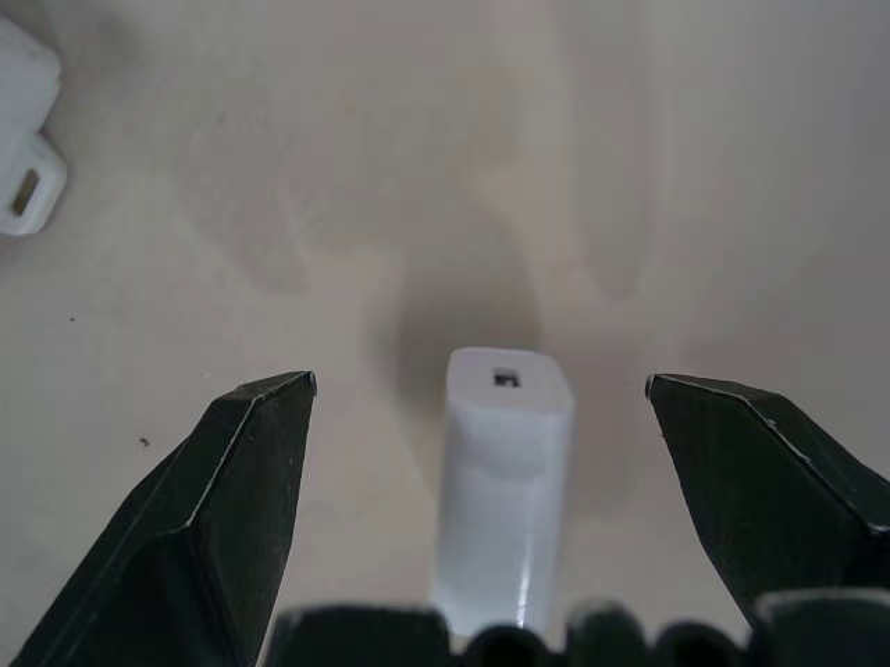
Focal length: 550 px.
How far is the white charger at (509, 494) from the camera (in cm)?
10.4
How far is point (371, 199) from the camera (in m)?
0.122
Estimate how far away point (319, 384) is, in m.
0.132
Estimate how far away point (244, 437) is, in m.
0.071
